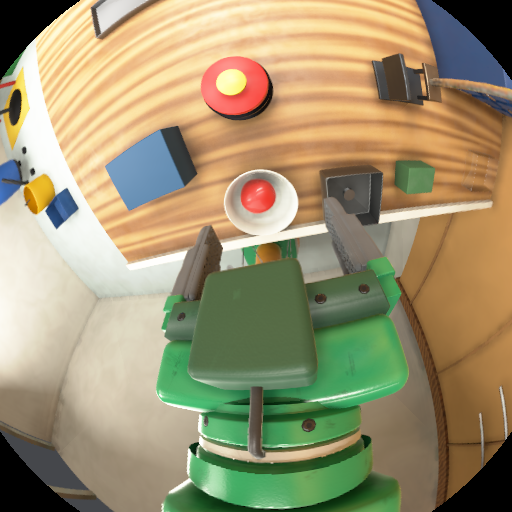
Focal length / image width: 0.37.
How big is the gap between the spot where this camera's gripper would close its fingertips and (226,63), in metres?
0.243

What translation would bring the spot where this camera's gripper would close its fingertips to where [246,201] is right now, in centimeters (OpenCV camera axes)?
(-3.1, -8.3, 21.1)

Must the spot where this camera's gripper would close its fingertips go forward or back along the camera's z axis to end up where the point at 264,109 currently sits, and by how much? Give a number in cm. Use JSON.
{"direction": "forward", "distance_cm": 10.8}

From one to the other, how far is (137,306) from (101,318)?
89.4 centimetres

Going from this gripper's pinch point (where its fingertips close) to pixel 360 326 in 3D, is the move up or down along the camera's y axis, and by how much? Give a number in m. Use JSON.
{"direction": "down", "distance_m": 0.050}

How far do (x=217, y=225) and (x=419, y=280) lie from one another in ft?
4.470

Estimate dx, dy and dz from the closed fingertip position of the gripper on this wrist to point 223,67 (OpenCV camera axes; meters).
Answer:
(-0.056, -0.231, 0.004)

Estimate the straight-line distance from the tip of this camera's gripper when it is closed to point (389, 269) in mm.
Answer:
103

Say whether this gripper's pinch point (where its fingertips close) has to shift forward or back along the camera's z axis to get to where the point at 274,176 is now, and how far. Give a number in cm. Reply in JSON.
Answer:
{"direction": "forward", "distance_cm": 20.2}

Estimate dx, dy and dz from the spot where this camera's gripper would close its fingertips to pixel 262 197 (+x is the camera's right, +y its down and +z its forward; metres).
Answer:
(0.001, -0.088, 0.199)

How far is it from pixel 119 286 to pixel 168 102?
283.0cm

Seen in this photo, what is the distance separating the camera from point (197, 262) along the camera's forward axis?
0.122 meters

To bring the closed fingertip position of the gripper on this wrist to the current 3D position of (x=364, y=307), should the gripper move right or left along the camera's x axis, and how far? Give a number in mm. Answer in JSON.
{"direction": "right", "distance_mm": 28}

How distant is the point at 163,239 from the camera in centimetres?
49.7

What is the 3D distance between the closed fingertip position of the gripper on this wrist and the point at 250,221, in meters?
0.278

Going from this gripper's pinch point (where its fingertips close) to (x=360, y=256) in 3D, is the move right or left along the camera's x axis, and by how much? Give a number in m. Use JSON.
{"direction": "right", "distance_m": 0.043}

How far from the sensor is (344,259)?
11.2cm

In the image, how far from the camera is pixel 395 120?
9.75 inches

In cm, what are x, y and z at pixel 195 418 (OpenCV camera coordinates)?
(-47.9, 128.5, 102.9)

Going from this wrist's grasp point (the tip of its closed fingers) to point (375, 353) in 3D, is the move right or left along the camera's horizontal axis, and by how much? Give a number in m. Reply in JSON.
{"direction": "right", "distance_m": 0.026}
